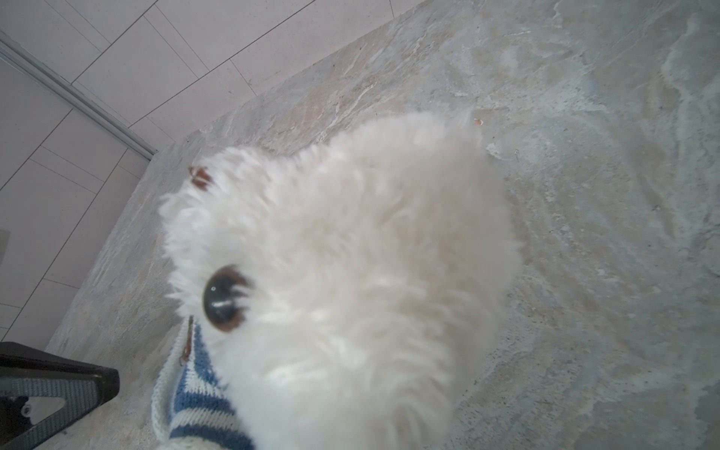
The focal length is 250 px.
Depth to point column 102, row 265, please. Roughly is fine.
21 in
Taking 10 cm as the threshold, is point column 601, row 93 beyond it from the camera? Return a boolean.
true
